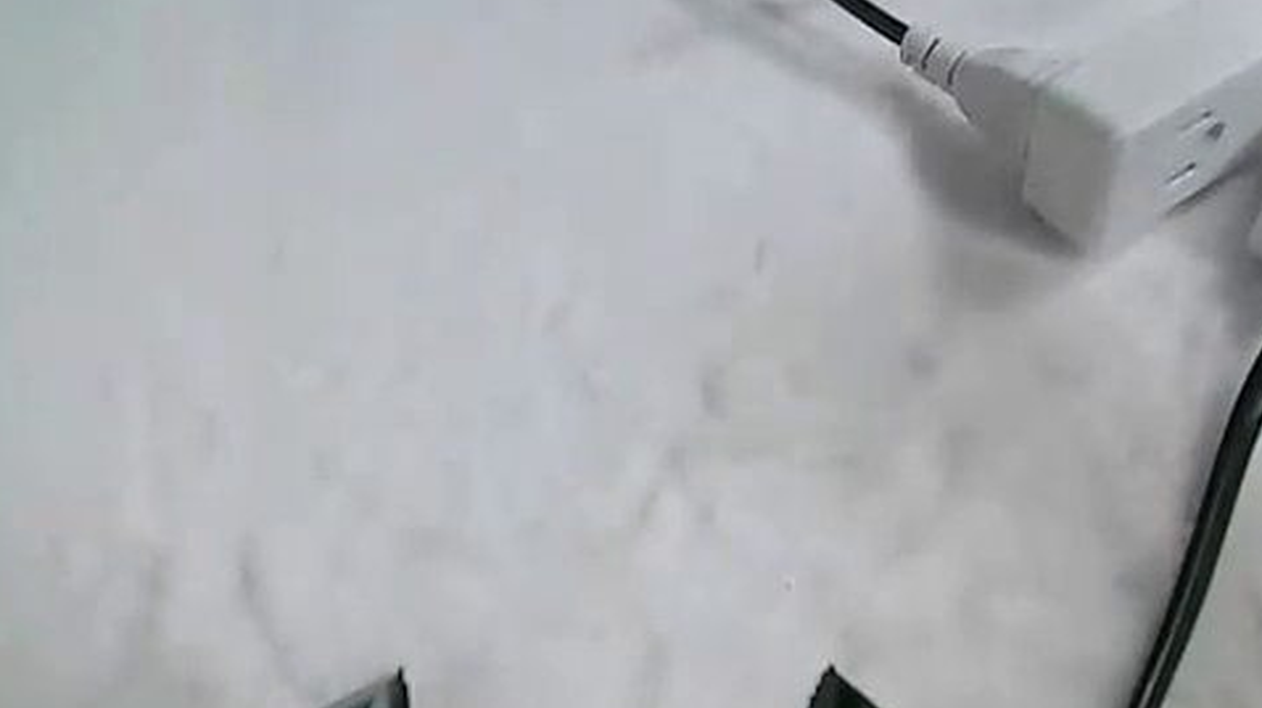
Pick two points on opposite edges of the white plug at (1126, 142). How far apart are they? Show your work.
True size ≈ 3.4 cm
Edges: (1112, 41), (1140, 232)
Size in the image = √((1140 - 1112)² + (232 - 41)²) = 193 px
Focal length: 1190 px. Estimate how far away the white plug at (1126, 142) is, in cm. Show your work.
Depth = focal length · true size / size in the image = 1190 · 3.4 / 193 = 21.0 cm
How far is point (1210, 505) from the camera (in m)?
0.194
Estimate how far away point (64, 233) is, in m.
0.276
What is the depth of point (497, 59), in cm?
27.6
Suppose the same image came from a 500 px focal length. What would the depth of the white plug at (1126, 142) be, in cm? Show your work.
Depth = focal length · true size / size in the image = 500 · 3.4 / 193 = 8.8 cm
